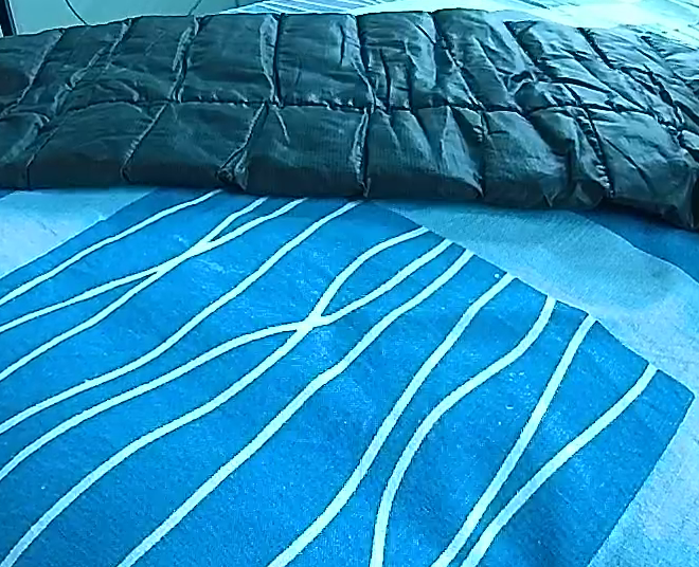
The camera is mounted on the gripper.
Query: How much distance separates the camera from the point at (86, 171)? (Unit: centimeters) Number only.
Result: 19.8
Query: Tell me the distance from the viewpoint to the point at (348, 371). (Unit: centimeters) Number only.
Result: 13.7
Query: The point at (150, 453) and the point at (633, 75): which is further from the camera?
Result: point at (633, 75)
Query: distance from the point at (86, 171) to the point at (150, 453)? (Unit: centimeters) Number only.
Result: 11.6
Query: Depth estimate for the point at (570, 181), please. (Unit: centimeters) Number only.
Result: 18.2
